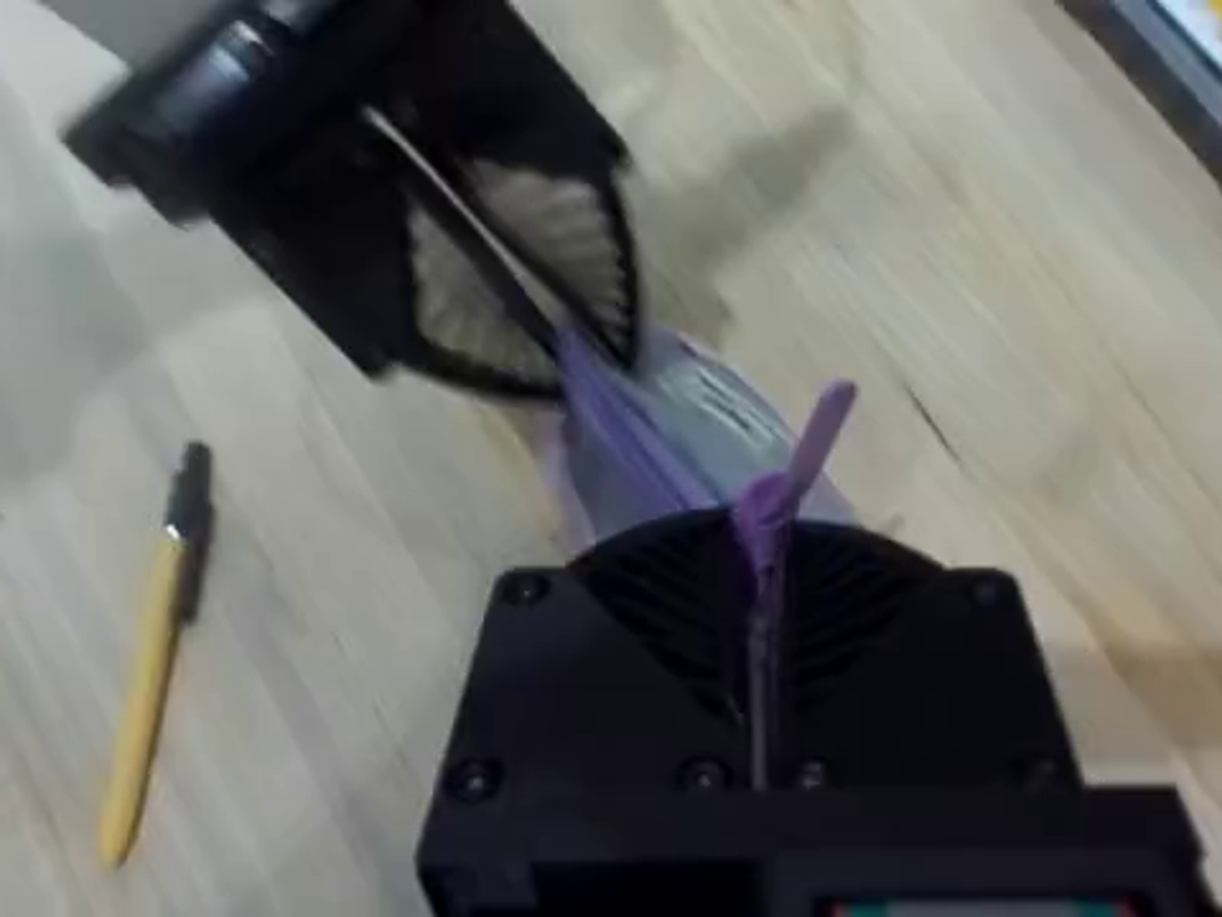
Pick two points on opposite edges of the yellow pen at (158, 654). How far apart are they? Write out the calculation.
Physical span ≈ 14.9 cm
Endpoints: (110, 863), (206, 447)
Apparent span = √((206 − 110)² + (863 − 447)²) = 427 px
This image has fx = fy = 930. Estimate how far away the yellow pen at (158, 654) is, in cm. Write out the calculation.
Depth = focal length × physical span ÷ apparent span = 930 × 14.9 ÷ 427 = 32.5 cm
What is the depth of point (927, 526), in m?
0.325
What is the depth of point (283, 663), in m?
0.336
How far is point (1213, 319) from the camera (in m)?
0.330
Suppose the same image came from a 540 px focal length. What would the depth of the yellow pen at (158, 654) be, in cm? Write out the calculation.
Depth = focal length × physical span ÷ apparent span = 540 × 14.9 ÷ 427 = 18.8 cm
